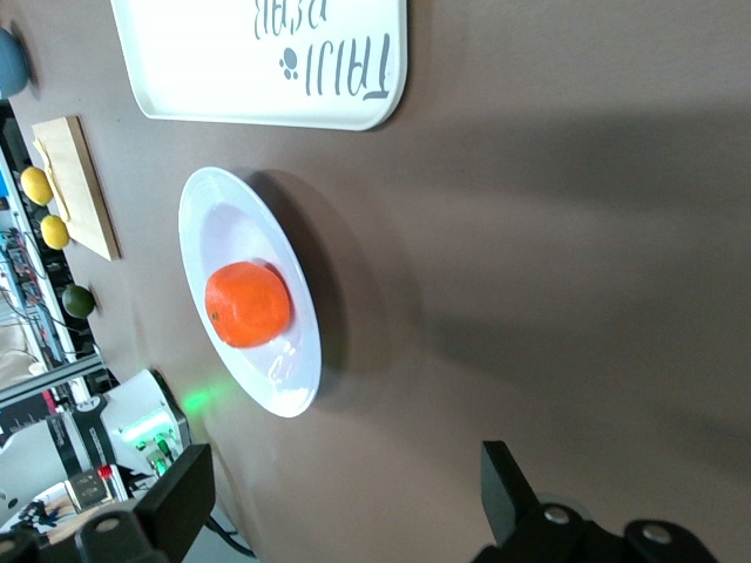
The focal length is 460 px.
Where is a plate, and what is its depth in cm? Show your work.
Location: (228, 228)
Edge pixels: (201, 169), (298, 412)
Span in the image = sqrt((298 - 201)^2 + (412 - 169)^2) = 262 px
Actual span ≈ 21.1 cm
Depth = focal length * actual span / span in the image = 460 * 21.1 / 262 = 37.0 cm
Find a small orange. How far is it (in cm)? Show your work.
Location: (249, 310)
Edge pixels: (233, 263), (261, 344)
Span in the image = sqrt((261 - 233)^2 + (344 - 263)^2) = 86 px
Actual span ≈ 7.0 cm
Depth = focal length * actual span / span in the image = 460 * 7.0 / 86 = 37.4 cm
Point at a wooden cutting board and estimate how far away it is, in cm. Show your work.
Location: (61, 143)
Edge pixels: (53, 120), (94, 251)
Span in the image = sqrt((94 - 53)^2 + (251 - 120)^2) = 137 px
Actual span ≈ 23.4 cm
Depth = focal length * actual span / span in the image = 460 * 23.4 / 137 = 78.6 cm
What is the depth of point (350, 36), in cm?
24.9
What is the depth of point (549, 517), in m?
0.103
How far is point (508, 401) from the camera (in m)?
0.251
